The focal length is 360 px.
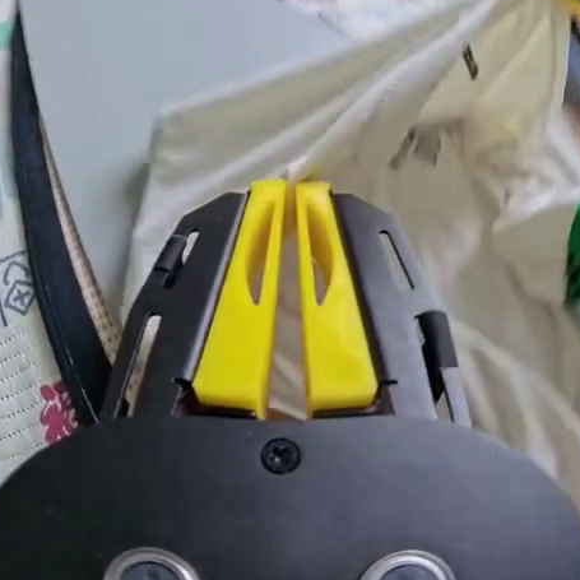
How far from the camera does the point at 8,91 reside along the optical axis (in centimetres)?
59.0

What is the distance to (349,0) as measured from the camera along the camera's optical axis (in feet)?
3.07

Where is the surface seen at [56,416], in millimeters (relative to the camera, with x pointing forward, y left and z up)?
(366, 260, -163)

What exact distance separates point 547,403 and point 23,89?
3.483 feet

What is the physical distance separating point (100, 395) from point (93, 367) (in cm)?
3.4

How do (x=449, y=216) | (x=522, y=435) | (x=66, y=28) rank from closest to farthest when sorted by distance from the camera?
(x=522, y=435) → (x=449, y=216) → (x=66, y=28)

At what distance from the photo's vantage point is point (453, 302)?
0.44 metres

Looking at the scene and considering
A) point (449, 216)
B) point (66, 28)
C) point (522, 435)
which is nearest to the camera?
point (522, 435)

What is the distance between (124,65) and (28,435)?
2.336 ft

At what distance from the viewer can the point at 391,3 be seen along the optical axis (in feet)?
3.21

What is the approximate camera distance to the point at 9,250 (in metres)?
0.44

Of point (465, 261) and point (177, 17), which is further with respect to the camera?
point (177, 17)

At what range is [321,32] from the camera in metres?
0.75

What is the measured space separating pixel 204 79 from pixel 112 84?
0.20 m

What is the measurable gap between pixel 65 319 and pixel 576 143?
3.646 feet

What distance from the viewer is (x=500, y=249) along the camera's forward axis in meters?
0.47

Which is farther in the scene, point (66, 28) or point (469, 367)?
point (66, 28)

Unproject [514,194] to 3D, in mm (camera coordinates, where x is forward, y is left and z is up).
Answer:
(505, -366, 133)

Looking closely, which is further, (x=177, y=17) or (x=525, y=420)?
(x=177, y=17)

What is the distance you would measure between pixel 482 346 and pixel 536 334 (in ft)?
0.34

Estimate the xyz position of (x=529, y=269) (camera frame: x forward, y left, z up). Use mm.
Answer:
(444, -332, 8)

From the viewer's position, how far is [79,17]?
73.2cm

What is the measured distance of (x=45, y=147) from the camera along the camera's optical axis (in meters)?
0.51
